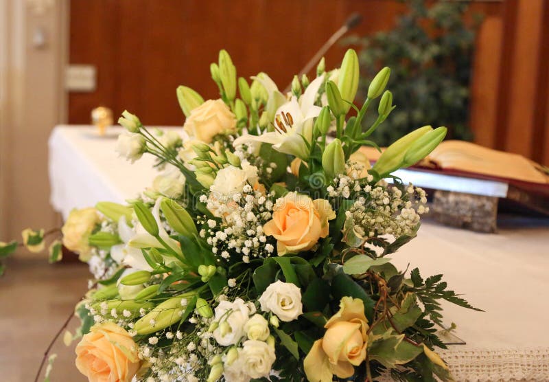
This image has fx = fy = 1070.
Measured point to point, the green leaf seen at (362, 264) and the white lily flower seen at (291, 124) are 0.24m apart.
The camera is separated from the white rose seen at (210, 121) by 1.36m.
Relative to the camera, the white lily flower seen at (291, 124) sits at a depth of 1.27m.
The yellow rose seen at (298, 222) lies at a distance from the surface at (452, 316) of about 0.25m.
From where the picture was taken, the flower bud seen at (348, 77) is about 1.27m away.
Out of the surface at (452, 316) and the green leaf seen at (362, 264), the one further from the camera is the surface at (452, 316).
